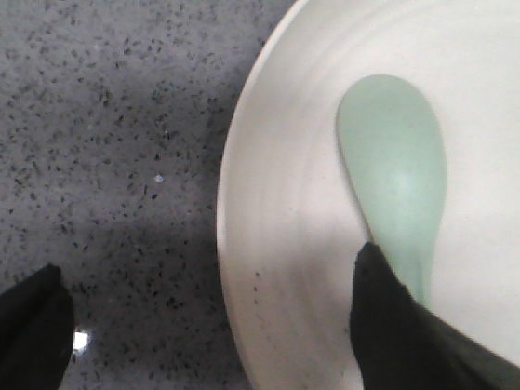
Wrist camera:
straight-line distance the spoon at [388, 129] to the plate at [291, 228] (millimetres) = 49
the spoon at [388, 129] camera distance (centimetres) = 16.1
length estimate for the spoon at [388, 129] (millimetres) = 76
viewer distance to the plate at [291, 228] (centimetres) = 16.7
